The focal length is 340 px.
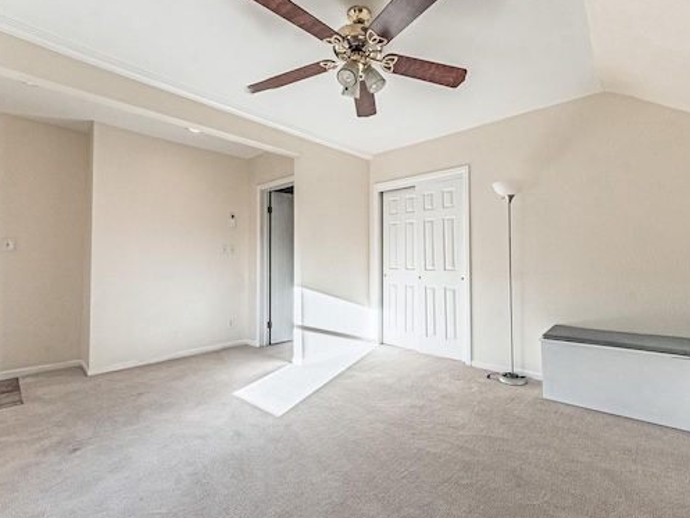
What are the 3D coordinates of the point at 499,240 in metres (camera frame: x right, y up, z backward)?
(1.61, 0.18, -3.45)

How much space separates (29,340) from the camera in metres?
3.64

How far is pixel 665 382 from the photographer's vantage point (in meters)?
2.19

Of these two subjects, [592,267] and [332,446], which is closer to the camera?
[332,446]

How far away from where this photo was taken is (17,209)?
3616 mm

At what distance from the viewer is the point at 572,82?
2.69m

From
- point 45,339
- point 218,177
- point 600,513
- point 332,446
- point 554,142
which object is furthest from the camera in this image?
point 218,177

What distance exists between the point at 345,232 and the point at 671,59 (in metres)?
3.18

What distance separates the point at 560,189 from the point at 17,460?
4408 millimetres

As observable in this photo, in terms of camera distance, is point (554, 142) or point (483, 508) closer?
point (483, 508)

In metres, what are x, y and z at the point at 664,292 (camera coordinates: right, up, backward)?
(2.51, -0.26, -2.53)

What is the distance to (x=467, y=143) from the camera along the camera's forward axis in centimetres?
372

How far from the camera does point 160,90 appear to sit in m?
2.83

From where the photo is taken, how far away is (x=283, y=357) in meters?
4.11

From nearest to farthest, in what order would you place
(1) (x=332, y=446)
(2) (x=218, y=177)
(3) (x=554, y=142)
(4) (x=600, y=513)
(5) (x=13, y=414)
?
(4) (x=600, y=513) → (1) (x=332, y=446) → (5) (x=13, y=414) → (3) (x=554, y=142) → (2) (x=218, y=177)

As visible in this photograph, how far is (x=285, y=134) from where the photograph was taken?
3702 millimetres

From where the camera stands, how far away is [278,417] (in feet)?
8.24

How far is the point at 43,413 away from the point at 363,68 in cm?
338

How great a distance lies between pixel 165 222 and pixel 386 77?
3040mm

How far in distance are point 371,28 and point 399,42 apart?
587 mm

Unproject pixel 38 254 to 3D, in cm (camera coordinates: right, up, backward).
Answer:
(-321, 4, -373)

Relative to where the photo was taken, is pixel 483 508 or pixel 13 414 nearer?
pixel 483 508

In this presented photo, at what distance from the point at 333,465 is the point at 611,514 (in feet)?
4.38
